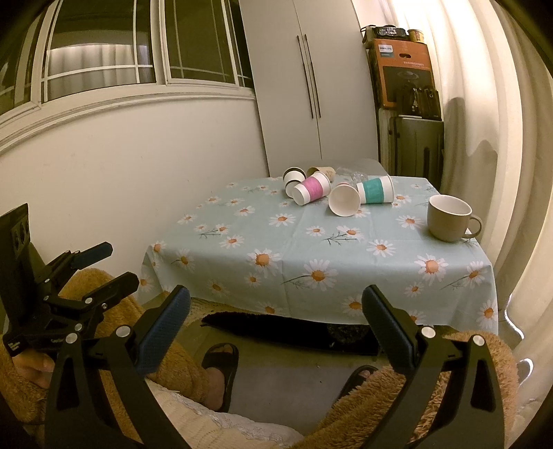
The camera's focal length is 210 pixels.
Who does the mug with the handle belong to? Can't tell from the photo.
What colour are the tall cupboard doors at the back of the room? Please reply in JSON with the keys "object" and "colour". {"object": "cupboard doors", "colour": "grey"}
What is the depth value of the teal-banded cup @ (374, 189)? 0.471 m.
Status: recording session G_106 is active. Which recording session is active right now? G_106
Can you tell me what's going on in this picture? Several cups and a mug sit on a table covered with a flowery cloth in a room with tall cupboards and curtains, with black gripper jaws in the foreground.
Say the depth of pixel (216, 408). 0.422 m.
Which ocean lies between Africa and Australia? The Indian Ocean lies between Africa and Australia.
